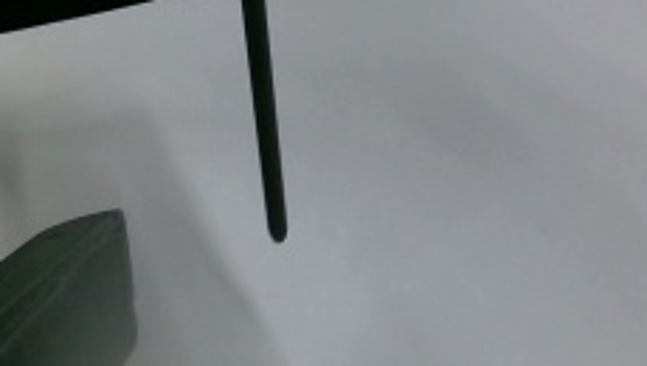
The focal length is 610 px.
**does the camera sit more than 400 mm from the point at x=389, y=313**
No.

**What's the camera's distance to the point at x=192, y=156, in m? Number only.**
0.30

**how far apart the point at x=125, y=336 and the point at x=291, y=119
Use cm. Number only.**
23

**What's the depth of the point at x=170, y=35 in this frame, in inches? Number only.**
16

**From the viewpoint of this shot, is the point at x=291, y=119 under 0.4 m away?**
Yes.

